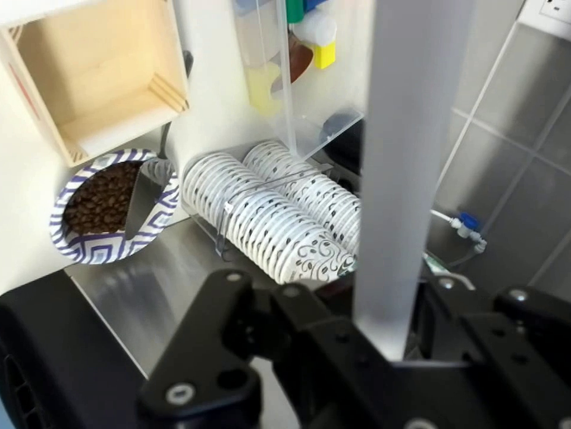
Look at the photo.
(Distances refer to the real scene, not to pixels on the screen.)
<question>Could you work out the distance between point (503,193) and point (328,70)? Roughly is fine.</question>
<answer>About 332 mm.</answer>
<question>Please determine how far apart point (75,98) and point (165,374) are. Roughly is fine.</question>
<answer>About 413 mm.</answer>
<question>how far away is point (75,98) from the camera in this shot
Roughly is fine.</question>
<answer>About 435 mm.</answer>
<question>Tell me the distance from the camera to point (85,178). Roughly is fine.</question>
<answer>About 452 mm.</answer>
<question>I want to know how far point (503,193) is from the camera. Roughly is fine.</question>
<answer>About 659 mm.</answer>
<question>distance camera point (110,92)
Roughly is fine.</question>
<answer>About 456 mm.</answer>
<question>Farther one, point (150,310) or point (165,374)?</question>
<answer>Point (150,310).</answer>
